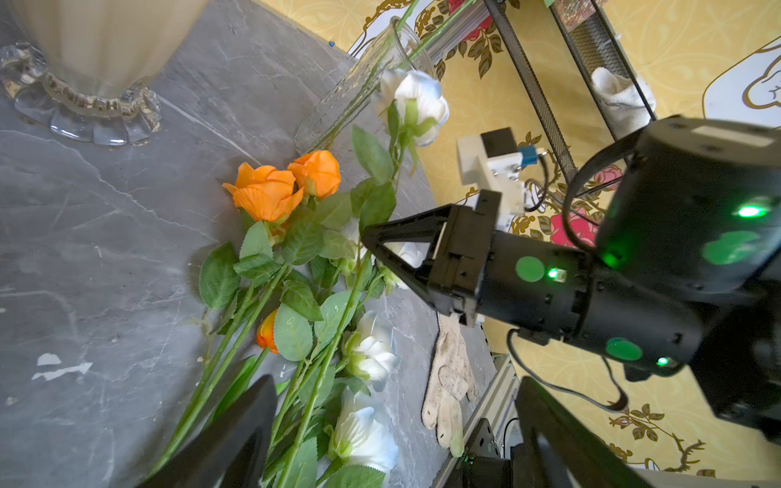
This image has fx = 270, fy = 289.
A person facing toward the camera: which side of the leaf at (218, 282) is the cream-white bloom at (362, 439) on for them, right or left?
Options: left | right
left
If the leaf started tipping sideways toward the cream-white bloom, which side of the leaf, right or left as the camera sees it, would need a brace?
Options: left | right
right
